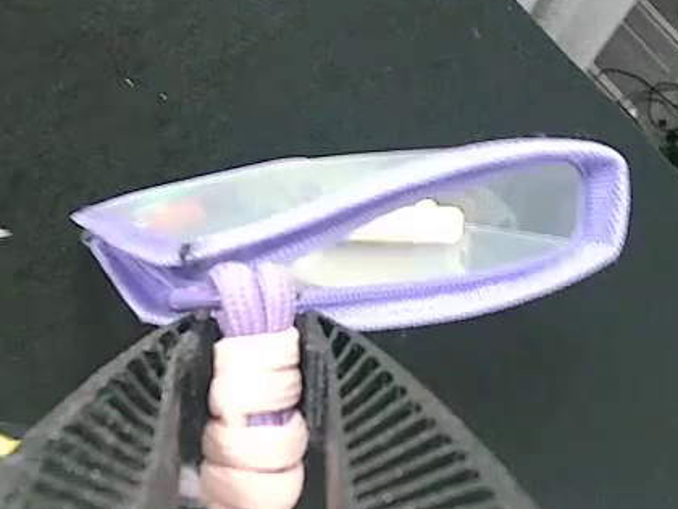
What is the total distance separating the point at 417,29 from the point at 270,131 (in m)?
0.116

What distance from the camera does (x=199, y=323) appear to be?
12.6 centimetres

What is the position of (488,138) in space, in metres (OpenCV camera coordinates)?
(0.087, -0.068, 0.428)

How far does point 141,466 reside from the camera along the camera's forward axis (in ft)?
0.311

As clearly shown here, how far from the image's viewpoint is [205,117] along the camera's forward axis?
0.375m

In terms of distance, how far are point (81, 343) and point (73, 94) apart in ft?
0.404

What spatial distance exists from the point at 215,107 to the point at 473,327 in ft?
0.589

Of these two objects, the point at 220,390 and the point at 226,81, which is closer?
the point at 220,390

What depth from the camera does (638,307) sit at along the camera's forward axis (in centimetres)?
43.3

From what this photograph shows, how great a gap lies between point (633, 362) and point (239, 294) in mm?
350

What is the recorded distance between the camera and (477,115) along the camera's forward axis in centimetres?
43.0

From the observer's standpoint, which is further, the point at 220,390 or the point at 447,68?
the point at 447,68

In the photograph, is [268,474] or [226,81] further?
[226,81]

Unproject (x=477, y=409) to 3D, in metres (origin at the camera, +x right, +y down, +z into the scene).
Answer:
(0.070, 0.079, 0.385)

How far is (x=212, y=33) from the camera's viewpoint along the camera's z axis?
0.386 meters

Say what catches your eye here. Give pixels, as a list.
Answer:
- pouch (439,197)

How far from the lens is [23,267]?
13.01 inches

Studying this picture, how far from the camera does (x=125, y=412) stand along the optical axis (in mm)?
102
